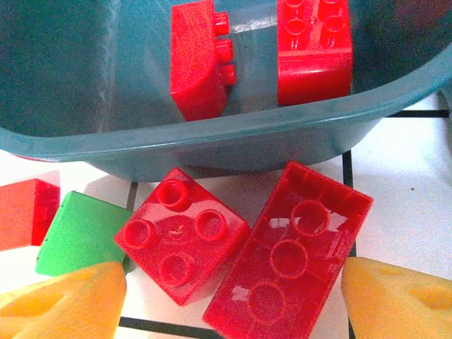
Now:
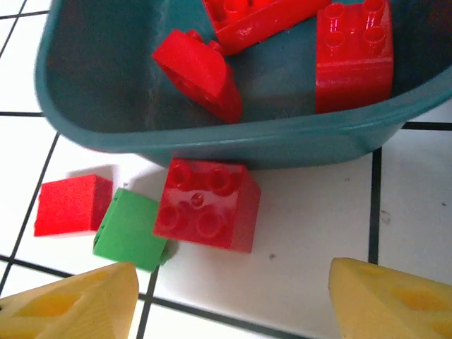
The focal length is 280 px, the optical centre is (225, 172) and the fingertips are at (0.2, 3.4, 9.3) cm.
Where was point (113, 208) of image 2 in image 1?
[60, 217]
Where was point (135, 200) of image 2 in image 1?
[88, 205]
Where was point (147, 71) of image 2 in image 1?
[98, 72]
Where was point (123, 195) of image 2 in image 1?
[74, 200]
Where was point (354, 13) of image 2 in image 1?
[313, 2]
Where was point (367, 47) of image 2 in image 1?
[327, 37]
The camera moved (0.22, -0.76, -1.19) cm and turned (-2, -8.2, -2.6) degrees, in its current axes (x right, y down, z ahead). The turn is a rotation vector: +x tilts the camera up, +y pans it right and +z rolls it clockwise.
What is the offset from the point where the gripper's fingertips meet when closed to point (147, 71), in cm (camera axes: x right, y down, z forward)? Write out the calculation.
Match in image 1: (98, 72)
Lens distortion: small
Without the rotation = (98, 72) rotated by (2, 8.2, 2.6) degrees = (147, 62)
Disparity in y = 62 - 71 = -9 px, too small to triangulate
Depth ≈ 17.3 cm
Right of the camera = (x - centre x) * depth / focal length = (147 - 225) * 17.3 / 280 = -4.8 cm
Down from the camera = (y - centre y) * depth / focal length = (71 - 172) * 17.3 / 280 = -6.2 cm
From the fingertips = (right, down, depth) - fingertips = (-4.8, -6.2, 17.3) - (0.2, 3.4, 9.3) = (-5.0, -9.6, 8.0) cm
If I closed now, would that point be between the fingertips? no
